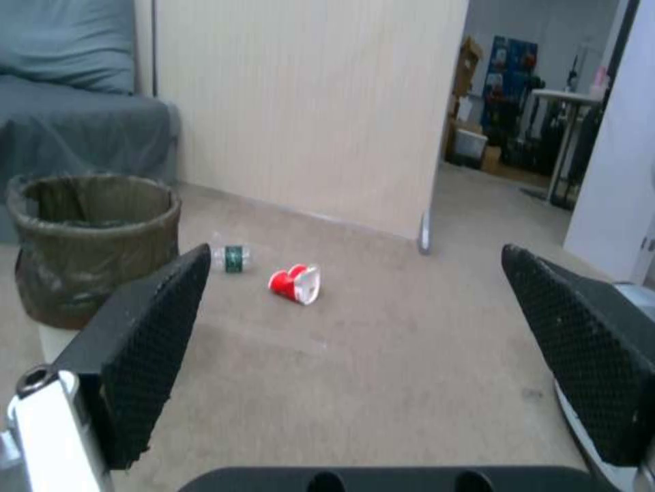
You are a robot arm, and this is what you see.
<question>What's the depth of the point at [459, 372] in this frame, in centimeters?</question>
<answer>roughly 81.2 cm</answer>
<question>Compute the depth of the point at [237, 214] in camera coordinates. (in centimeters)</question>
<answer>roughly 146.6 cm</answer>
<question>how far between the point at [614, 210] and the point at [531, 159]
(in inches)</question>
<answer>roughly 164.7 in</answer>
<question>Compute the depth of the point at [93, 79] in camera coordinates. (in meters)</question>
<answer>roughly 1.381 m</answer>
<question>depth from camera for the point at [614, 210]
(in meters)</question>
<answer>roughly 1.604 m</answer>
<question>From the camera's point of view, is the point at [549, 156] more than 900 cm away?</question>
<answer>no</answer>
